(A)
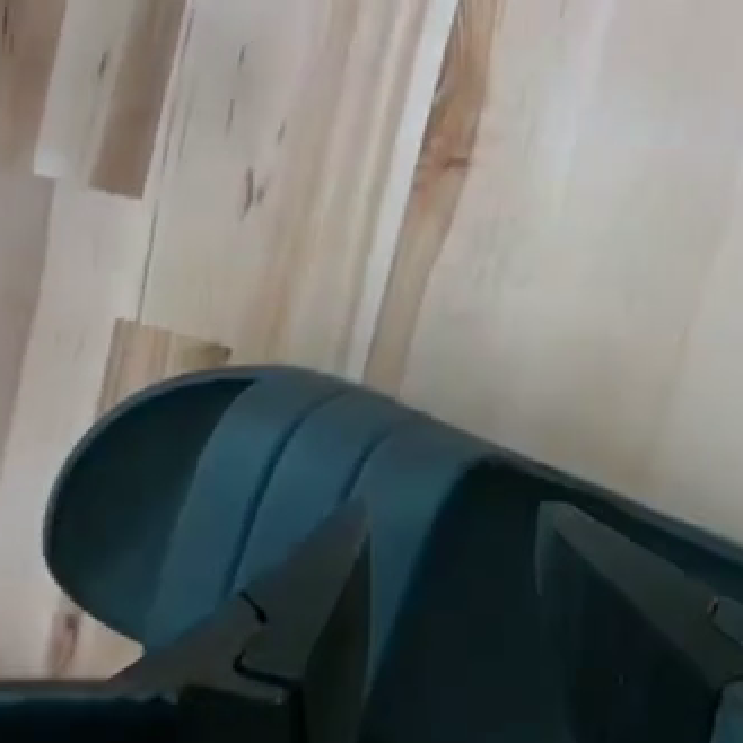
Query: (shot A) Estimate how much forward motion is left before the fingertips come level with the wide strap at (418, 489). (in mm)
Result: 54
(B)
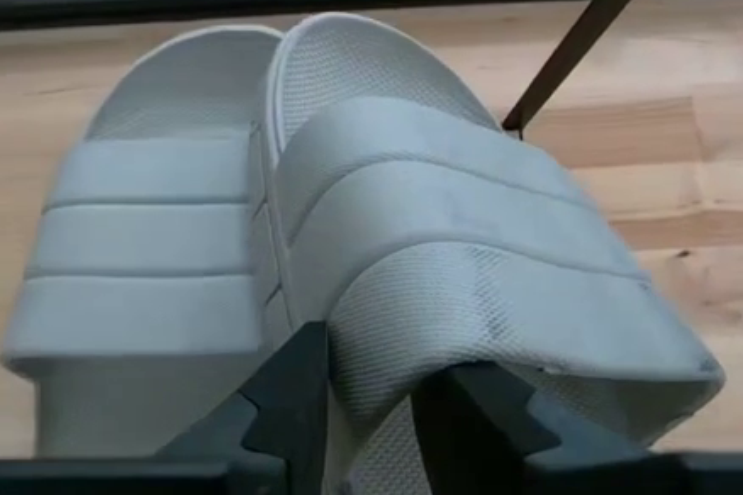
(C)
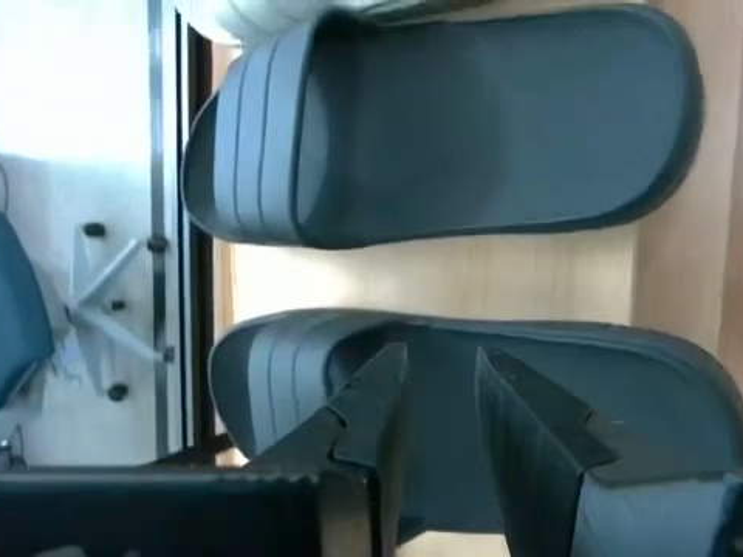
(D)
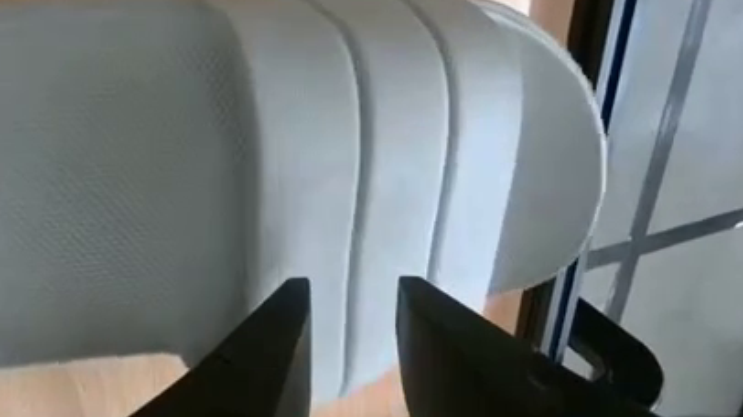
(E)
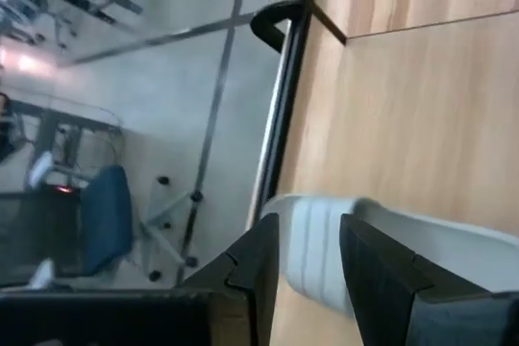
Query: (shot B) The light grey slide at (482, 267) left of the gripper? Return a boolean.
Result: false
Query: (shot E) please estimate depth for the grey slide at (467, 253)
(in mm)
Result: 231
